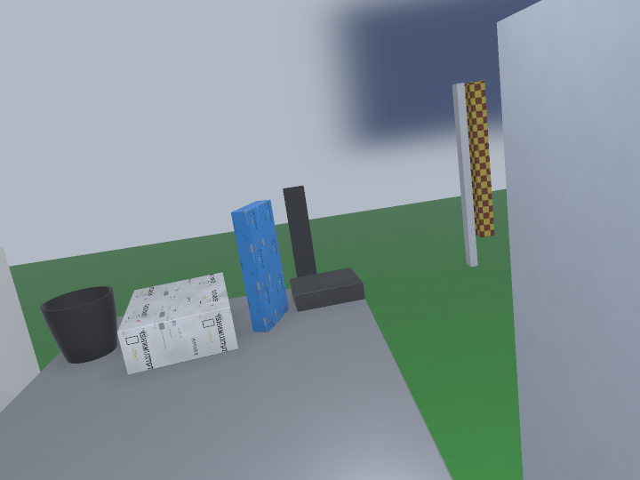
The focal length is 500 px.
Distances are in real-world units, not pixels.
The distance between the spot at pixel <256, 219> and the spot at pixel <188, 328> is 201mm.
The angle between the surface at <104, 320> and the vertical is 8 degrees.
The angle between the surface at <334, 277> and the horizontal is 0 degrees.
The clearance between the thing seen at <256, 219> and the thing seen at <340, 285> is 14mm.
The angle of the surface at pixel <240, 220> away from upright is 0 degrees.
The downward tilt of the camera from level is 13 degrees.
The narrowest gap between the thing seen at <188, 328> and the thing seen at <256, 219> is 30mm.
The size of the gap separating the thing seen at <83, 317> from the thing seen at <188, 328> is 21mm.
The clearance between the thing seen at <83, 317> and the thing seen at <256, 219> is 226mm.
